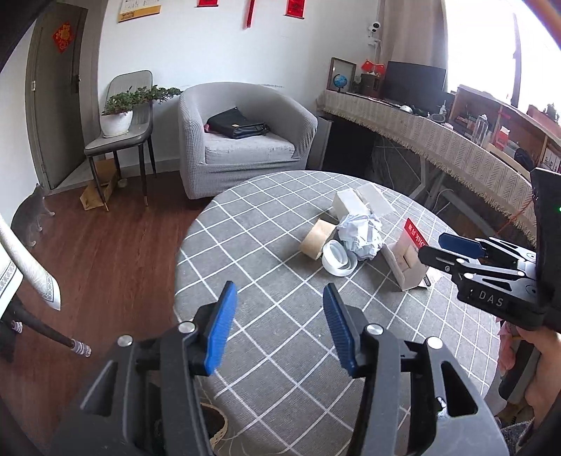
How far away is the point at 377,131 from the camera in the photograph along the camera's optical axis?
1.039m

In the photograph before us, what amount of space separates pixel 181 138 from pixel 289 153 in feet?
1.838

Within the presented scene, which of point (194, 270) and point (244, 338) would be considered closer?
point (244, 338)

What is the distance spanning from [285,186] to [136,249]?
863 mm

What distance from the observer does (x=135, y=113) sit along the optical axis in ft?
3.281

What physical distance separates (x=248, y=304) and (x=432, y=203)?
128.3 centimetres

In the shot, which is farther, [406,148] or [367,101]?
[406,148]

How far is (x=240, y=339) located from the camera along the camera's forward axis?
158 mm

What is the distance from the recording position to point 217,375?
131 mm

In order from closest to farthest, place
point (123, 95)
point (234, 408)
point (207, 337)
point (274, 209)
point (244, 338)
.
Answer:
point (207, 337) < point (234, 408) < point (244, 338) < point (274, 209) < point (123, 95)

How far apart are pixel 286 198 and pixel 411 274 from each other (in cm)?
21.3

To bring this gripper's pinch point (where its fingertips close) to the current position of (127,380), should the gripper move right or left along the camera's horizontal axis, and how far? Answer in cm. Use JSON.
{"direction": "left", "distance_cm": 4.8}

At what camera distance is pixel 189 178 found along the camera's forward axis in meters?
0.955

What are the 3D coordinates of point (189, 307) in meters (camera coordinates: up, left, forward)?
(-0.067, 0.079, 0.172)

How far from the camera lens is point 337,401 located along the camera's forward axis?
0.404ft

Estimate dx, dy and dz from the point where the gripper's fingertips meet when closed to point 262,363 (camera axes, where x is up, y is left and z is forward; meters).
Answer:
(-0.067, 0.012, 0.014)

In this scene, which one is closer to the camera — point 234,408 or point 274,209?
point 234,408

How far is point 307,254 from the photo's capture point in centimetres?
22.4

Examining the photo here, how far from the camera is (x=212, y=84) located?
1.123 m

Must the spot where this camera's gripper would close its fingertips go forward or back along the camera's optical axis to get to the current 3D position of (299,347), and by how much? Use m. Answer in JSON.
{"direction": "forward", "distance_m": 0.028}

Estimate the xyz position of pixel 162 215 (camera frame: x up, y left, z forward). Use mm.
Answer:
(93, 647, 1075)

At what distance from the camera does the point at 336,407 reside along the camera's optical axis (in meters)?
0.118

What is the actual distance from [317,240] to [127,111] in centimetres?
124.2

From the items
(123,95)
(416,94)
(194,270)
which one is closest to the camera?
(194,270)

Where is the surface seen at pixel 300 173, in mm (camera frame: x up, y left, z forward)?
(118, -43, 419)

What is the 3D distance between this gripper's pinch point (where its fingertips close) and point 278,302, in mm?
68

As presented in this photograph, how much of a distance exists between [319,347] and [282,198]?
23.0 centimetres
